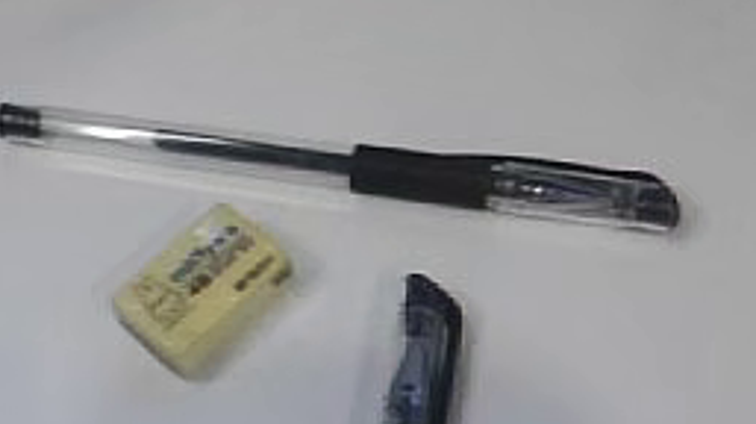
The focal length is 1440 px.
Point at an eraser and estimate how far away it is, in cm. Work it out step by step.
Position in the image: (201, 290)
Edge pixels: (147, 350), (265, 231)
Apparent span = √((265 - 147)² + (350 - 231)²) = 168 px
True span ≈ 3.5 cm
Distance = focal length · true span / apparent span = 1440 · 3.5 / 168 = 30.0 cm
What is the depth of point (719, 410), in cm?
27.8
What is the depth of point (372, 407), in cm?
28.8
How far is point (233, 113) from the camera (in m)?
0.327
